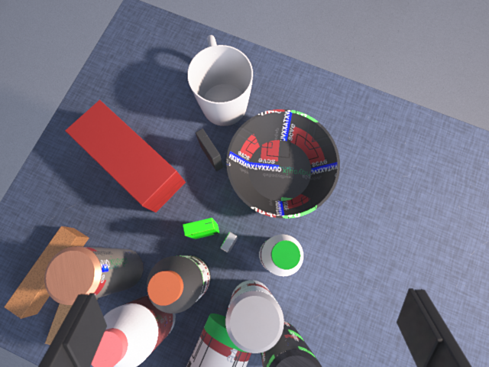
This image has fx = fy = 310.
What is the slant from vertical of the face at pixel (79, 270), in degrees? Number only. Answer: 90
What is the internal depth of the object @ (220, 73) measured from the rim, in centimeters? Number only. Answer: 7.9
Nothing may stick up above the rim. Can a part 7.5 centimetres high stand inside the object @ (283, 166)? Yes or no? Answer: No
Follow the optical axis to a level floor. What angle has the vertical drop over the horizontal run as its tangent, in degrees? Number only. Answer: 77
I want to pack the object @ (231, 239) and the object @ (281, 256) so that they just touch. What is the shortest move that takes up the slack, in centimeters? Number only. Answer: 3.4
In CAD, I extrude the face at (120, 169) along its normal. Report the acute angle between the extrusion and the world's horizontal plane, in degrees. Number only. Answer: 90
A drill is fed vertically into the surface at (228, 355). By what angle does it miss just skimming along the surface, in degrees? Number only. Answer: 80
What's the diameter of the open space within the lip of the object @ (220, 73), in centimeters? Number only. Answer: 7.9
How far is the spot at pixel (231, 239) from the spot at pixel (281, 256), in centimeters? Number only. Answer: 7.6
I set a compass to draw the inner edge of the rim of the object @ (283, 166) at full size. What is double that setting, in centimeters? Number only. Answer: 14.1
